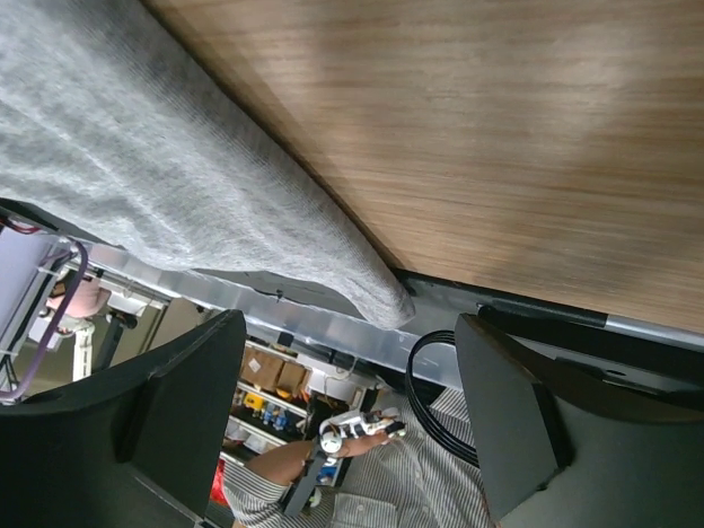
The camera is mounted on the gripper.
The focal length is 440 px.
Question: Is the point at 386,133 nearer the camera than the point at 517,296, or is it the reverse?
Answer: The point at 386,133

Question: Pick the nearer of the point at 146,122 and the point at 354,210.
Answer: The point at 146,122

Question: Less than 2 inches between the lens and the point at 613,209?
Answer: No

Question: i need the depth for the point at 343,166
[inches]
Answer: 4 inches

Question: What's the distance from my viewpoint to the point at 478,418, in inches?
Answer: 5 inches

